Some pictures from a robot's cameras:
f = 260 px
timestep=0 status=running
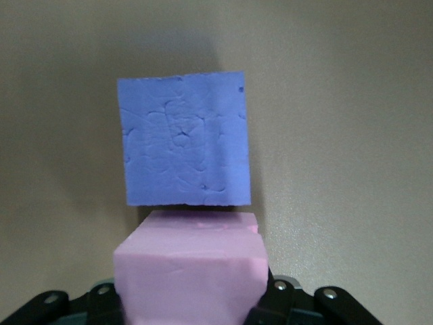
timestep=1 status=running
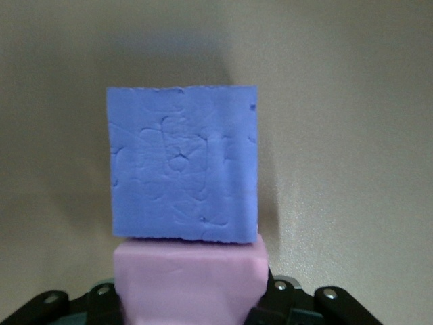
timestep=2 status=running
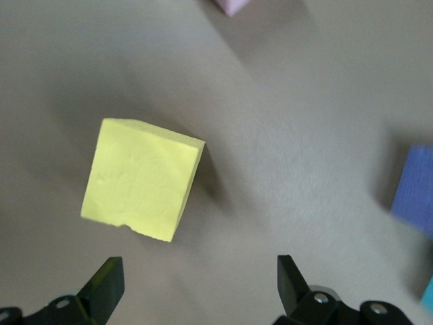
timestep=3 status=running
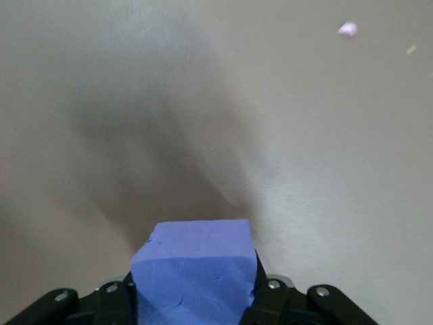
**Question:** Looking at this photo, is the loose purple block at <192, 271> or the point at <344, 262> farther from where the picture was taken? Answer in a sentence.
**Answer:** In terms of distance to the camera, between the loose purple block at <192, 271> and the point at <344, 262> the larger belongs to the point at <344, 262>.

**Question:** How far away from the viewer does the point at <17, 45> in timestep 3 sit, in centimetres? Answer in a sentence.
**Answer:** From where the picture was taken, the point at <17, 45> in timestep 3 is about 18.5 centimeters away.

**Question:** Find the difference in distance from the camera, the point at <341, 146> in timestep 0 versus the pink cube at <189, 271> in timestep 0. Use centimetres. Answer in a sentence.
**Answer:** The depth gap between the pink cube at <189, 271> in timestep 0 and the farther point at <341, 146> in timestep 0 is 7.5 centimeters.

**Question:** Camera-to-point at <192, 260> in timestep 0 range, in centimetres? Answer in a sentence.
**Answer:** The z-distance from the camera to the point at <192, 260> in timestep 0 is 10.3 centimeters.

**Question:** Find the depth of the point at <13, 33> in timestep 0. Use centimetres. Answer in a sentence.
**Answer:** Looking through the camera, the point at <13, 33> in timestep 0 is about 18.1 centimeters away.

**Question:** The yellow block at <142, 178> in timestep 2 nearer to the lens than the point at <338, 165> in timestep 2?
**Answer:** yes

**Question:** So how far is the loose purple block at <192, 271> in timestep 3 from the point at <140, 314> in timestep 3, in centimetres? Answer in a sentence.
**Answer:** A straight line from the loose purple block at <192, 271> in timestep 3 to the point at <140, 314> in timestep 3 would be 3.2 centimeters long.

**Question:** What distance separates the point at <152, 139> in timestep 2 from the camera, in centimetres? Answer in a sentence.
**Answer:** The z-distance from the camera to the point at <152, 139> in timestep 2 is 15.7 centimeters.

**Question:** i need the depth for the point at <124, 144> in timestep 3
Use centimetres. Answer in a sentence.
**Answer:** The estimated depth of the point at <124, 144> in timestep 3 from the camera is 18.8 centimeters.

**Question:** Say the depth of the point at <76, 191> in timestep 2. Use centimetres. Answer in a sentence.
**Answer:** In camera coordinates, the point at <76, 191> in timestep 2 has a depth of 21.7 centimeters.

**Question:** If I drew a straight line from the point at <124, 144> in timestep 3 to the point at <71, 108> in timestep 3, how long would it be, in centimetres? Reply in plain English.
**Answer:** Straight-line distance, the point at <124, 144> in timestep 3 to the point at <71, 108> in timestep 3: 4.6 centimeters.

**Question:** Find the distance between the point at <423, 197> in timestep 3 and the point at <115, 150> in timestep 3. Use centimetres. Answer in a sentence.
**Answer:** The Euclidean distance from the point at <423, 197> in timestep 3 to the point at <115, 150> in timestep 3 measures 22.5 centimeters.

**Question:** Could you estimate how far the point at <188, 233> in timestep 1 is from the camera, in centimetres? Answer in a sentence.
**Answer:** The image puts the point at <188, 233> in timestep 1 at a depth of 10.3 centimeters.

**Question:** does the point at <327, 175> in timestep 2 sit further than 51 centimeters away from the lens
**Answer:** no

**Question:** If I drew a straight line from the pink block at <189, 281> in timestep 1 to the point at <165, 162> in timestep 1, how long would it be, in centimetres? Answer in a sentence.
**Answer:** The vector from the pink block at <189, 281> in timestep 1 to the point at <165, 162> in timestep 1 has a length of 4.8 centimeters.

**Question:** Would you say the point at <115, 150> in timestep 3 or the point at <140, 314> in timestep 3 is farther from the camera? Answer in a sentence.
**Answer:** Of the pair the point at <115, 150> in timestep 3 and the point at <140, 314> in timestep 3, the one farther out is the point at <115, 150> in timestep 3.

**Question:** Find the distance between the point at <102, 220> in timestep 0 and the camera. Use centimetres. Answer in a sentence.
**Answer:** The point at <102, 220> in timestep 0 appears at a camera distance of 18.4 centimeters.

